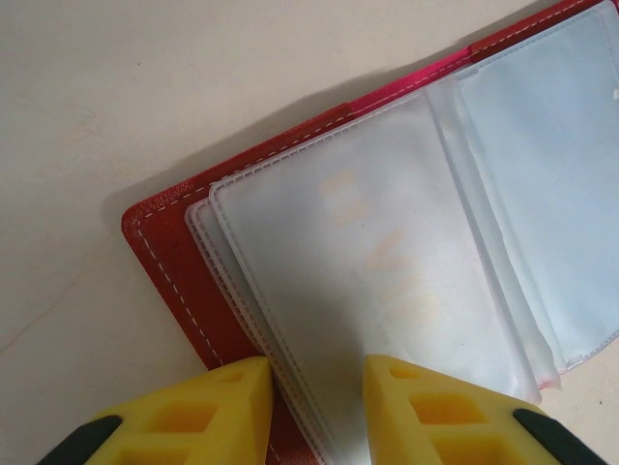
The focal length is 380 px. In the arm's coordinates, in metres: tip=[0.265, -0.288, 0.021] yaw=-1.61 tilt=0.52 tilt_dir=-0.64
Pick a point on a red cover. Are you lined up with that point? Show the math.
Red cover: at (164, 252)
Spot straight below the gripper: (315, 373)
Error right in the image ≈ -0.034 m
Error up in the image ≈ 0.031 m
Image right, in the arm's axes = (cos(yaw), sin(yaw)) = (cos(-1.61), sin(-1.61)) = (-0.039, -0.999)
Image up, in the arm's axes = (-sin(yaw), cos(yaw)) = (0.999, -0.039)
Move = error right · image right + error up · image up = -0.034 · (-0.039, -0.999) + 0.031 · (0.999, -0.039) = (0.032, 0.033) m
New position = tip + move = (0.265, -0.288) + (0.032, 0.033) = (0.297, -0.255) m
Length of the move = √(0.032² + 0.033²) = 0.046 m
Lined up (within 0.02 m)? 0.046 ≥ 0.02, so no
